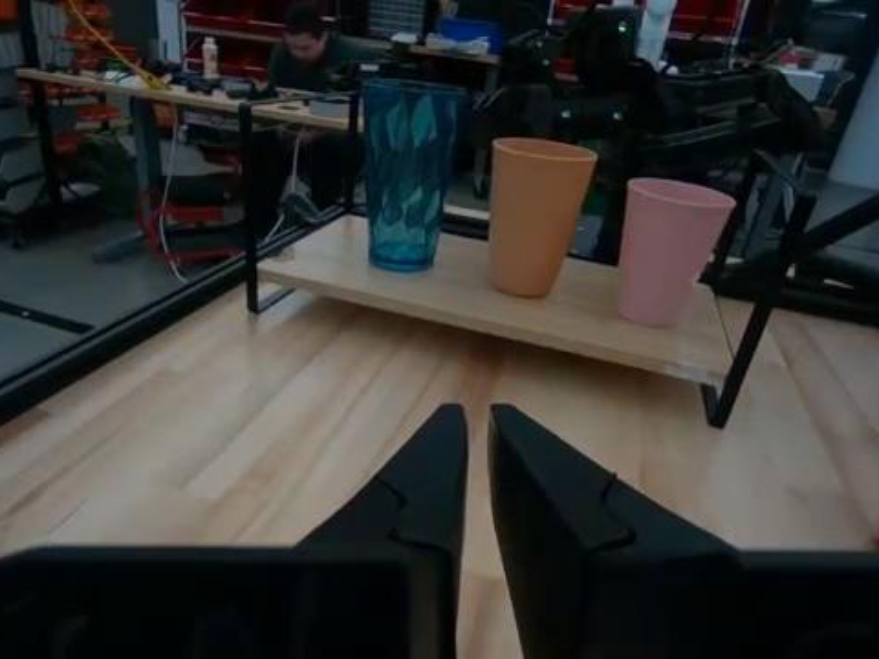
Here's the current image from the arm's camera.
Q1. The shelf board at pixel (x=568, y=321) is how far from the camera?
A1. 48.6 centimetres.

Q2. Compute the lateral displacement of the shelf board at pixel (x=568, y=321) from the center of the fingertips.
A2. Right by 10.0 centimetres.

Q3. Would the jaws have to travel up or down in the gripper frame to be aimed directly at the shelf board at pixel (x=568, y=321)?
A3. Down.

